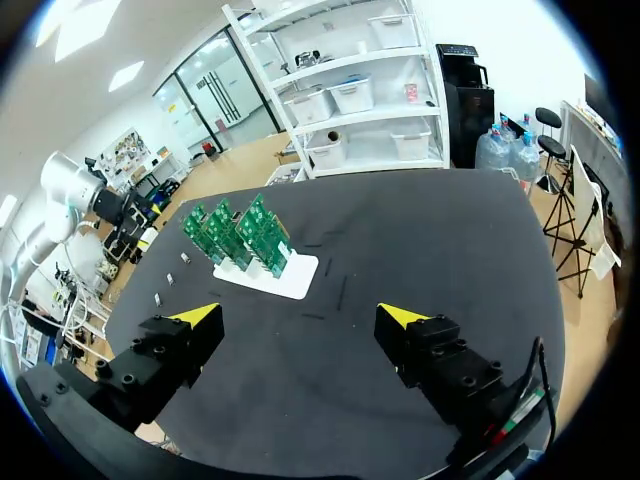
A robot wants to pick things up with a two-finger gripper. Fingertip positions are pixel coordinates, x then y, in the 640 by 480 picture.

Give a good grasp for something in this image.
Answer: [[241, 247], [272, 206]]

